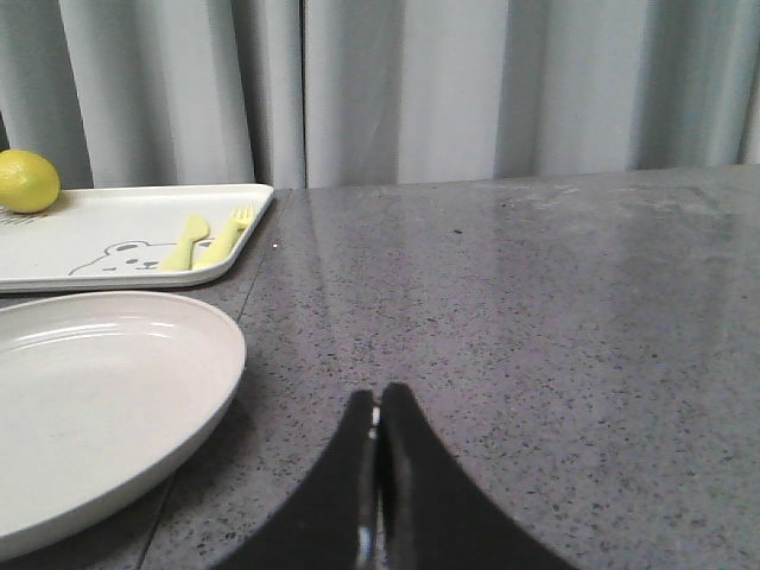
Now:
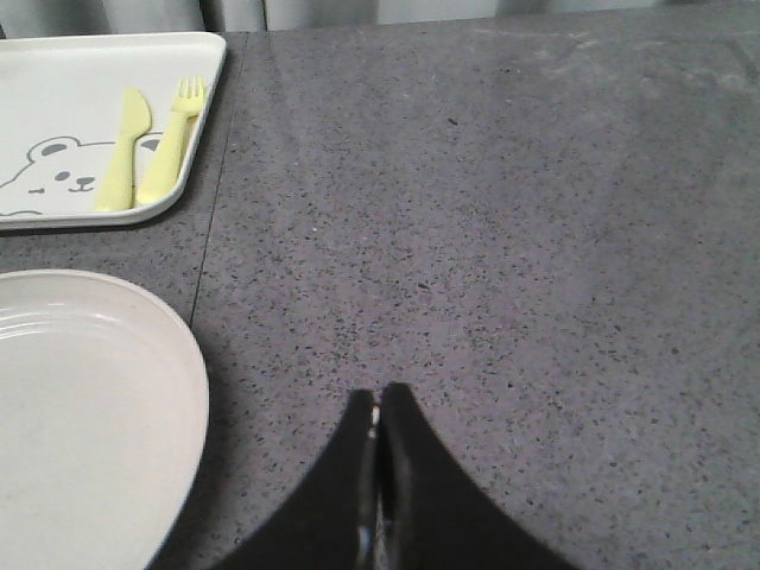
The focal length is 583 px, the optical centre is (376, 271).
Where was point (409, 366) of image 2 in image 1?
[417, 365]
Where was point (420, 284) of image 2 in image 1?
[429, 319]
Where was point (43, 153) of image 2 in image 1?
[117, 250]
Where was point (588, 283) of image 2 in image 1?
[575, 317]
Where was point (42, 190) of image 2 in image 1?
[114, 268]
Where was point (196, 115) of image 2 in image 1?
[245, 227]
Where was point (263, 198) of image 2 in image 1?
[296, 273]
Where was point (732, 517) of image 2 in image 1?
[713, 454]
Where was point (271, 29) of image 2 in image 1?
[310, 187]
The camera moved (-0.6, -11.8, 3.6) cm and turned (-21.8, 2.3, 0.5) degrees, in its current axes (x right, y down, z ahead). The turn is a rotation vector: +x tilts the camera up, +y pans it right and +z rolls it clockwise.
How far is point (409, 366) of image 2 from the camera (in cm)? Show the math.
In image 1: (417, 365)
Lens distortion: small
Corrected for the turn = (417, 365) rotated by (21.8, -2.3, -0.5) degrees = (393, 140)
Shift in y = 140 − 366 = -226 px
Pixels from centre = 140 − 271 = -131 px
Depth = (focal length × move down − pixels from centre × move ahead) ÷ shift = (583 × (-11.8) − (-131) × 3.6) ÷ (-226) = (-6879.4 − (-471.6)) ÷ (-226) = -6407.8 ÷ (-226) = 28.4 cm
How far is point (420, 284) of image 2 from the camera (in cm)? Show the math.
In image 1: (429, 319)
Lens distortion: small
Corrected for the turn = (429, 319) rotated by (21.8, -2.3, -0.5) degrees = (406, 91)
Shift in y = 91 − 284 = -193 px
Pixels from centre = 91 − 271 = -180 px
Depth = (focal length × move down − pixels from centre × move ahead) ÷ shift = (583 × (-11.8) − (-180) × 3.6) ÷ (-193) = (-6879.4 − (-648)) ÷ (-193) = -6231.4 ÷ (-193) = 32.3 cm
